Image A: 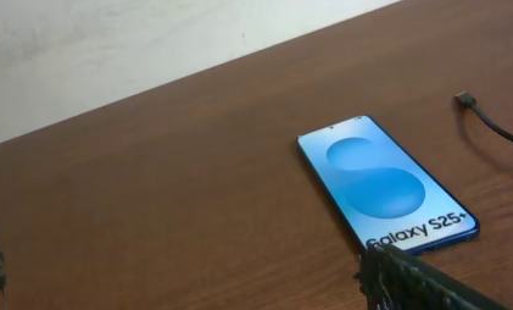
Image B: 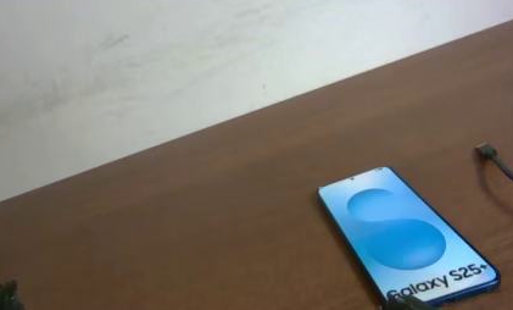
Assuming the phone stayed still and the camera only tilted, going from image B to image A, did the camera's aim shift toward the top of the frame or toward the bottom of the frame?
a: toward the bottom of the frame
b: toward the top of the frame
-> a: toward the bottom of the frame
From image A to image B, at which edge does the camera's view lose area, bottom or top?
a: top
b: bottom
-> b: bottom
